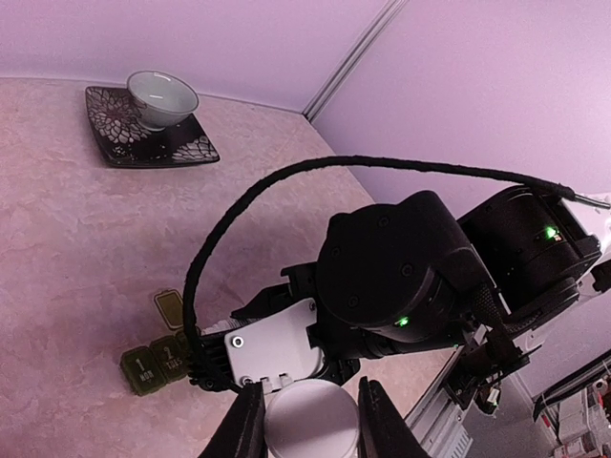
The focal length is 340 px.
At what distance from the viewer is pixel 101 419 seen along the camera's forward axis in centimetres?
21.3

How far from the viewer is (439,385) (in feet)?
1.594

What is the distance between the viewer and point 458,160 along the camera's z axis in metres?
0.736

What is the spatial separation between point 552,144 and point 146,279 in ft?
2.582

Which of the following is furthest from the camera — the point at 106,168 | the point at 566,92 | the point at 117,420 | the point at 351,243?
the point at 566,92

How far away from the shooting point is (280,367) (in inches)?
7.76

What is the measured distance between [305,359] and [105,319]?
7.92 inches

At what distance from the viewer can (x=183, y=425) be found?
253mm

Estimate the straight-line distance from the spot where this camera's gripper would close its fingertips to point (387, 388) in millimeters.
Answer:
384

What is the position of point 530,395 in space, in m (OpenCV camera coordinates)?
(0.558, 0.414, 0.641)

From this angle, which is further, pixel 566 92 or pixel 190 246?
pixel 566 92

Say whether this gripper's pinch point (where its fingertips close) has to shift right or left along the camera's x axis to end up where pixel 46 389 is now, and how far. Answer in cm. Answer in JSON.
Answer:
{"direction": "left", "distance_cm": 21.6}

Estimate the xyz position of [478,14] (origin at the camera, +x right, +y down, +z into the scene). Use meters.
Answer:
(0.421, -0.525, 0.633)

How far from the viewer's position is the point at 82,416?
0.204 m

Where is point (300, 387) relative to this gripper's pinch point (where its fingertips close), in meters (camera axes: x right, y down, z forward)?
(-0.003, -0.006, -0.007)

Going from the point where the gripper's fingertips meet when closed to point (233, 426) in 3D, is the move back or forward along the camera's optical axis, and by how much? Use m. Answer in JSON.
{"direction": "back", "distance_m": 0.026}

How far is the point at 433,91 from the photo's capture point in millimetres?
749

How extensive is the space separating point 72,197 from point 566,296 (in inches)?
18.56

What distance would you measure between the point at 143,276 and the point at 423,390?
42.6cm

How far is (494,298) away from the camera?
174 millimetres

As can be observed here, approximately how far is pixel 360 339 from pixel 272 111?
71.5 cm

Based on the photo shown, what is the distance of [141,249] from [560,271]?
388 mm

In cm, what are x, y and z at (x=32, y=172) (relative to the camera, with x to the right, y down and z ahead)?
(-33.1, -6.9, 31.0)

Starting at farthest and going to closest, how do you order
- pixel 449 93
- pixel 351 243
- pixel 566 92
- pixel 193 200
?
pixel 449 93
pixel 566 92
pixel 193 200
pixel 351 243

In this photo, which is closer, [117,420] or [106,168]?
[117,420]

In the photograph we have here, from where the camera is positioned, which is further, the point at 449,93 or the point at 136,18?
the point at 449,93

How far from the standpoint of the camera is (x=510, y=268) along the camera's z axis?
185 mm
